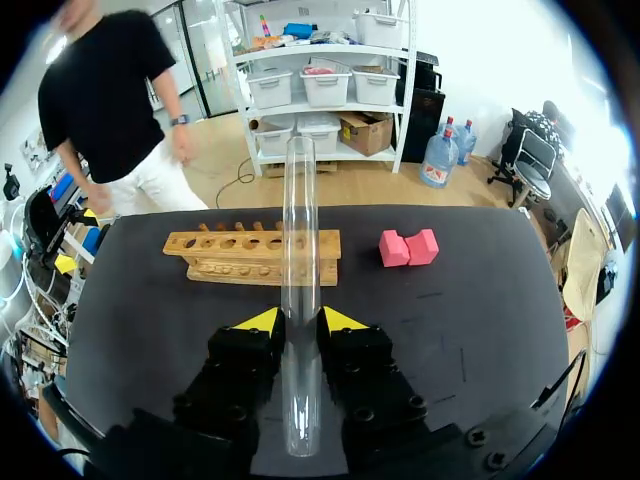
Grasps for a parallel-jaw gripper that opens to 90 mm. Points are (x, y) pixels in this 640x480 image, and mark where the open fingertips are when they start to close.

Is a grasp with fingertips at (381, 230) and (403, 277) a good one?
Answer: Yes

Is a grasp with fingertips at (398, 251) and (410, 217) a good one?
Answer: No

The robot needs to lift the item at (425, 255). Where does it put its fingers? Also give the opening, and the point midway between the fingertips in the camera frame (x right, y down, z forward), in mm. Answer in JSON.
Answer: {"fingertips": [[402, 235], [409, 269]], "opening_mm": 62, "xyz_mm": [155, 30, 306]}

